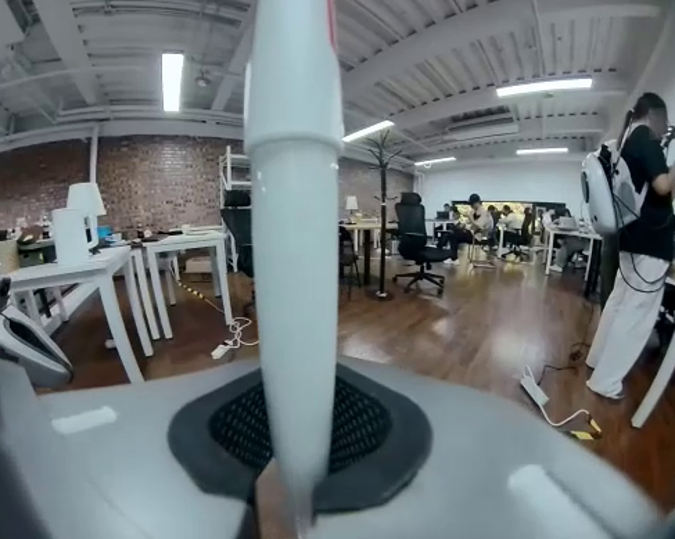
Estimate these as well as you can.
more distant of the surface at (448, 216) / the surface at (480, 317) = The surface at (448, 216).
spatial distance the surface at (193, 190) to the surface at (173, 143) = 0.90 metres.
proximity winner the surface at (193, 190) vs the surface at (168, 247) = The surface at (168, 247).
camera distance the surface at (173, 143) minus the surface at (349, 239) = 0.39 metres.
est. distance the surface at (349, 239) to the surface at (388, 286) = 0.94 metres.
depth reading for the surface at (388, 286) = 2.65 metres.
